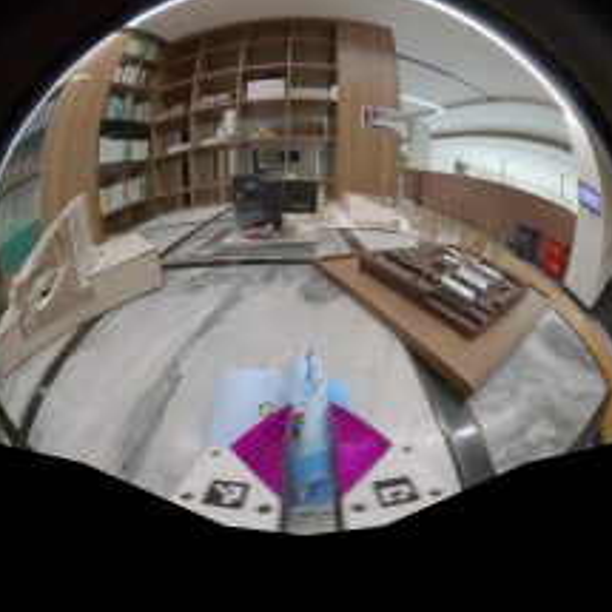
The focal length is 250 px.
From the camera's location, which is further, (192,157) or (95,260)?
(192,157)

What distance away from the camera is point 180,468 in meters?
0.167

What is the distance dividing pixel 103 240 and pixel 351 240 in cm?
238.1

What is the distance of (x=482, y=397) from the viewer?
233mm

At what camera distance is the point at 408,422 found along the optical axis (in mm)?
218

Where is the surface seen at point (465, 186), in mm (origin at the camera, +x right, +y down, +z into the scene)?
(3692, -2787, 4373)

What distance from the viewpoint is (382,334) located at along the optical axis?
1.143ft

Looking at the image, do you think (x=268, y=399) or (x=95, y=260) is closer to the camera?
(x=268, y=399)

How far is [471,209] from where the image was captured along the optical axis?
438.7 centimetres

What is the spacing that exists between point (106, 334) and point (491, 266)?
0.905 meters

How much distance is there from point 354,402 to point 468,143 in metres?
7.700

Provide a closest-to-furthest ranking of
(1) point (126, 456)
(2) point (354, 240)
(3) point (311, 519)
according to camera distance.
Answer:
1. (3) point (311, 519)
2. (1) point (126, 456)
3. (2) point (354, 240)

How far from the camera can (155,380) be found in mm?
257

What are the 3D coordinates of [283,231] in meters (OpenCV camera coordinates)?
(-0.071, -0.232, 0.755)

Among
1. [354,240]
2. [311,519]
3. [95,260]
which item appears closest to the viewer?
[311,519]

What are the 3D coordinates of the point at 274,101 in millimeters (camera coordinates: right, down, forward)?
(-344, -2279, 2028)

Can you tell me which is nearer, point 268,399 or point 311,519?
point 311,519

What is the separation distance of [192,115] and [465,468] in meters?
3.321

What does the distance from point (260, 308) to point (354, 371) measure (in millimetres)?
193

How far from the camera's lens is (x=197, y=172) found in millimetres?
2472

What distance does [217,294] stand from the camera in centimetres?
44.7

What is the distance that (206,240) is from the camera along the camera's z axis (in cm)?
77.1

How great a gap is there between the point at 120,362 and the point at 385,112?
3061mm
